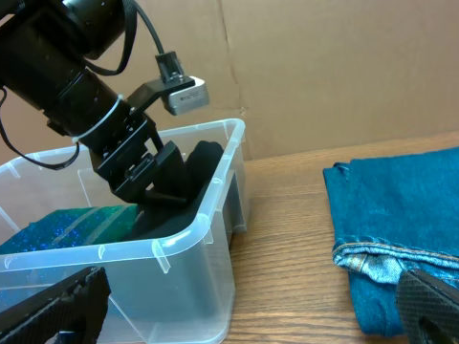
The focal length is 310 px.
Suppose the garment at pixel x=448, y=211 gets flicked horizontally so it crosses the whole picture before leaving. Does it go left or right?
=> Left.
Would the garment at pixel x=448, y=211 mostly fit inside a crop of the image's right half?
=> Yes.
